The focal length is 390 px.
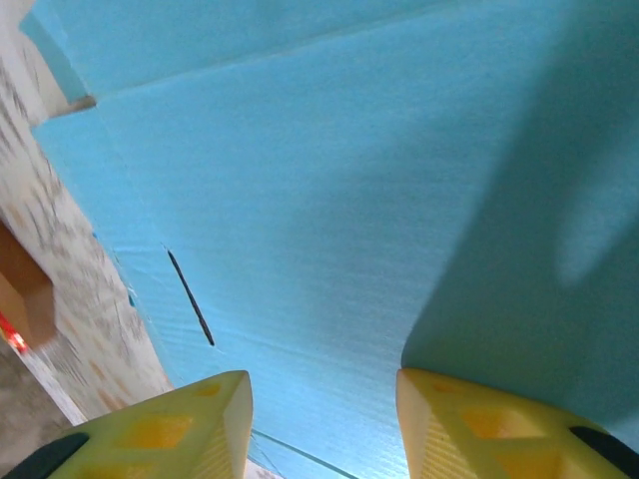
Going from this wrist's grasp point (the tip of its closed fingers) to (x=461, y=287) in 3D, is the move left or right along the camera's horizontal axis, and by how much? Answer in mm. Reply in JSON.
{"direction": "right", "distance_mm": 24}

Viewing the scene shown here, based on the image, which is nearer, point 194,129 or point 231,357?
point 194,129

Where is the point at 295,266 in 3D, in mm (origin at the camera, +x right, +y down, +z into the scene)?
(-7, 7, 94)

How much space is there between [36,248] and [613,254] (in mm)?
277

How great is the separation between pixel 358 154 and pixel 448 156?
0.02m

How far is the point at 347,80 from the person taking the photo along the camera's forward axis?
0.210ft

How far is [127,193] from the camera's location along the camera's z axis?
4.97 inches

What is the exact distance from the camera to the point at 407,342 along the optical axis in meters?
0.09

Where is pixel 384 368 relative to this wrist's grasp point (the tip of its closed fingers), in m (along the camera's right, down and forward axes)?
(0.014, -0.004, 0.001)

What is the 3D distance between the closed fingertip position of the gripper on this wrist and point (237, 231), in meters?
0.04

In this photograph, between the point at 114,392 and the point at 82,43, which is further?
the point at 114,392

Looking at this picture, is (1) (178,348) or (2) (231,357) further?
(1) (178,348)

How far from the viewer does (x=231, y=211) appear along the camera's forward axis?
99 millimetres

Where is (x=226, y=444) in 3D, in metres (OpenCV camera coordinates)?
(-0.018, 0.038, 0.071)

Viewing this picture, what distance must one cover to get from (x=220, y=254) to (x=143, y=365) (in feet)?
0.48

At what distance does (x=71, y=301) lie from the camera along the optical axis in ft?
0.80

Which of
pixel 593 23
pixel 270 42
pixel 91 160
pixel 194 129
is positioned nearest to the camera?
pixel 593 23

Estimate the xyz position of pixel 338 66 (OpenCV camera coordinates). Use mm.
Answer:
(3, -28, 63)

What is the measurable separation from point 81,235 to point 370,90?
6.46 inches

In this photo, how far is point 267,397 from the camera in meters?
0.14

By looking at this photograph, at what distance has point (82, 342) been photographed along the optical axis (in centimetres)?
28.1

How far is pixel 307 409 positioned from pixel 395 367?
50 millimetres

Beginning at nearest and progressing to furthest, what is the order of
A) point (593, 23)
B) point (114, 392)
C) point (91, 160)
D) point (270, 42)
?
point (593, 23)
point (270, 42)
point (91, 160)
point (114, 392)

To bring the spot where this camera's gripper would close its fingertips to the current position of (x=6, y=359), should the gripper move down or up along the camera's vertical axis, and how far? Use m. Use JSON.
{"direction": "down", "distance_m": 0.159}

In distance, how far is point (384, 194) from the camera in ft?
0.23

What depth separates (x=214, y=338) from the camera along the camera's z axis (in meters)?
0.14

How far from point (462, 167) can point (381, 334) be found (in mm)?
44
